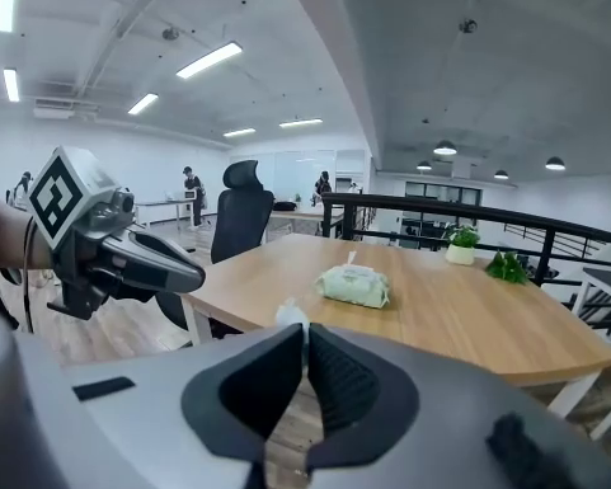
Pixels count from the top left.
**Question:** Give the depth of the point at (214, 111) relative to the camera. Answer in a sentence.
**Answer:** In camera coordinates, the point at (214, 111) has a depth of 4660 millimeters.

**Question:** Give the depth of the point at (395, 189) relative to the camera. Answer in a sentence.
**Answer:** In camera coordinates, the point at (395, 189) has a depth of 6287 millimeters.

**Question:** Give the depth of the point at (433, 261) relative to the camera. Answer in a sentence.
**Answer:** In camera coordinates, the point at (433, 261) has a depth of 756 millimeters.

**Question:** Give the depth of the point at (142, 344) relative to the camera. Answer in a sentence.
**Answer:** In camera coordinates, the point at (142, 344) has a depth of 1213 millimeters.

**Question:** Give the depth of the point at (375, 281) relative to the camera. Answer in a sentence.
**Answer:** In camera coordinates, the point at (375, 281) has a depth of 430 millimeters.

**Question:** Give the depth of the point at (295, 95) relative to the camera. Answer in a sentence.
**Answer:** In camera coordinates, the point at (295, 95) has a depth of 4045 millimeters.

